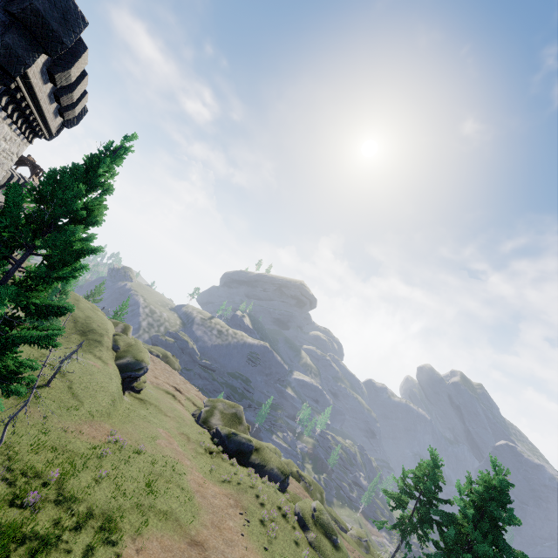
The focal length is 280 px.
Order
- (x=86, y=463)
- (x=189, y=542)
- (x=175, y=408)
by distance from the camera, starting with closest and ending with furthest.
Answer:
(x=189, y=542) → (x=86, y=463) → (x=175, y=408)

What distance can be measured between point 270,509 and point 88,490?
51.6 feet

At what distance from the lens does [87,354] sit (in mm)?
36188

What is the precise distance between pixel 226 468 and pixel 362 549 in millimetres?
37702

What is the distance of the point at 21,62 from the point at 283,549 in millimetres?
31091

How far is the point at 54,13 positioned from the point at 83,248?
24.9 ft

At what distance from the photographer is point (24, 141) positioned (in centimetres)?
1548

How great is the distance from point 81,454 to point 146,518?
6.37m

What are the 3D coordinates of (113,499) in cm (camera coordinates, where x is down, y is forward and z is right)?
(1299, 1647, -975)

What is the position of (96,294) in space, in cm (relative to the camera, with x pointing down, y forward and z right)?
(369, 6756, -4423)

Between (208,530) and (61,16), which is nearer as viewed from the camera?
(61,16)

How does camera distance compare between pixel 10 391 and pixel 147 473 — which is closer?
pixel 10 391

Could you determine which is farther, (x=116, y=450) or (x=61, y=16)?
(x=116, y=450)

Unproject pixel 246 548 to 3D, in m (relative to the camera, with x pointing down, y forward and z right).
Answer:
(18.33, 18.95, -2.22)

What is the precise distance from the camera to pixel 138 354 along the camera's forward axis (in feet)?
138

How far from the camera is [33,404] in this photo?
20.8 metres

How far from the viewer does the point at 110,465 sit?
1994 cm

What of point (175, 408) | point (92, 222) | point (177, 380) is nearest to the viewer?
point (92, 222)

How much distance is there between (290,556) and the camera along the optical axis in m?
20.6

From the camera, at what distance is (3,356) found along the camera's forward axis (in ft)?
27.9

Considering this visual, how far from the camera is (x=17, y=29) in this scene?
8.59 m

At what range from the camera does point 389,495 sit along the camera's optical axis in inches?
917

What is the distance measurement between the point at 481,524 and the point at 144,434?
2873 centimetres
